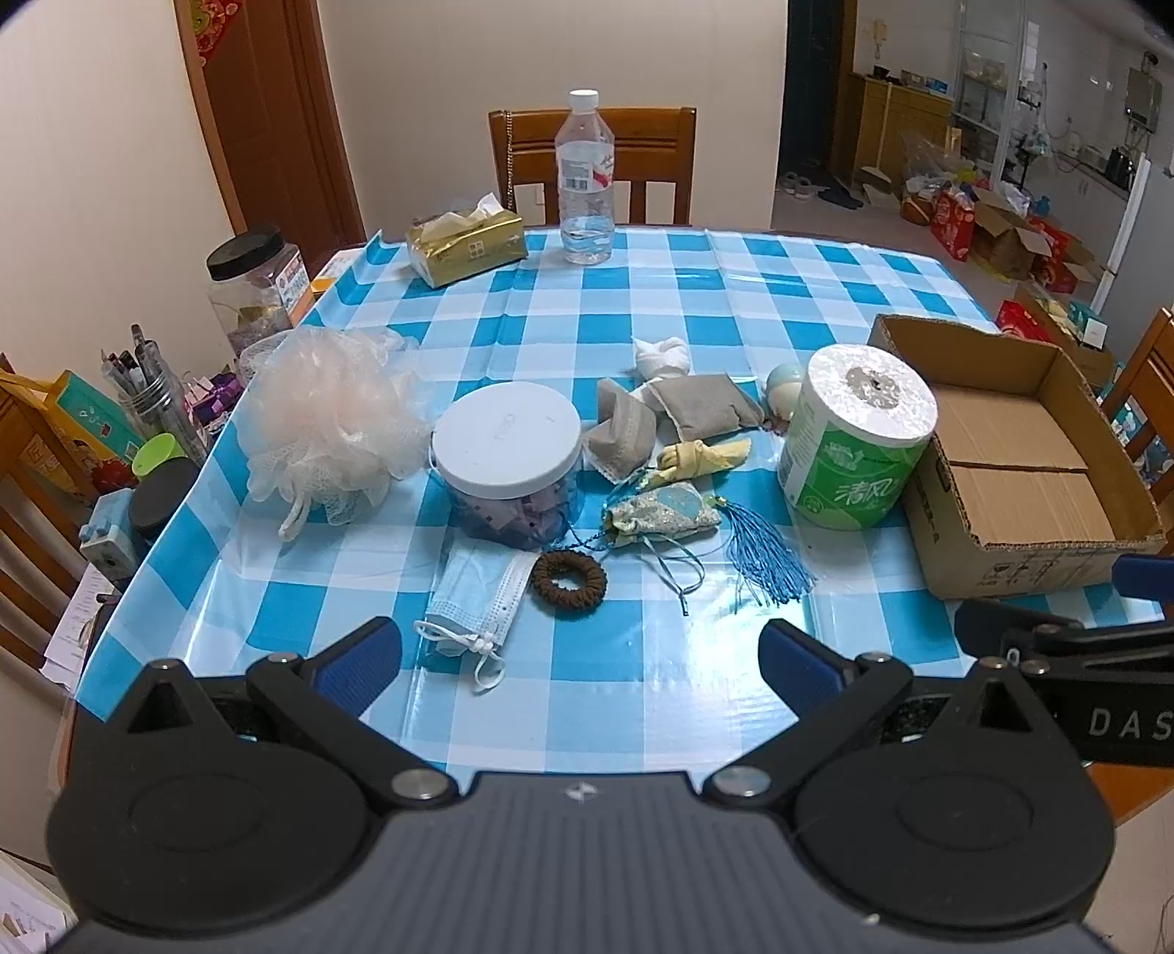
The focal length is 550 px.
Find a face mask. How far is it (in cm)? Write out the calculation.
Pixel: (475, 601)
Edge pixels: (431, 598), (511, 622)
Apparent size = √((511 - 431)² + (622 - 598)²) = 84 px
Actual size ≈ 4.7 cm
Depth = focal length × actual size / apparent size = 550 × 4.7 / 84 = 30.8 cm
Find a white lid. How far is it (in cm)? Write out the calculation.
Pixel: (507, 439)
Edge pixels: (434, 456), (581, 424)
Apparent size = √((581 - 434)² + (456 - 424)²) = 150 px
Actual size ≈ 9.4 cm
Depth = focal length × actual size / apparent size = 550 × 9.4 / 150 = 34.5 cm
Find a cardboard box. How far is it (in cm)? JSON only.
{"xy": [1025, 494], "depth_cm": 35.3}
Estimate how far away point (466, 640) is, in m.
0.288
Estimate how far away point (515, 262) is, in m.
0.638
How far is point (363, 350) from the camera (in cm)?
33.0
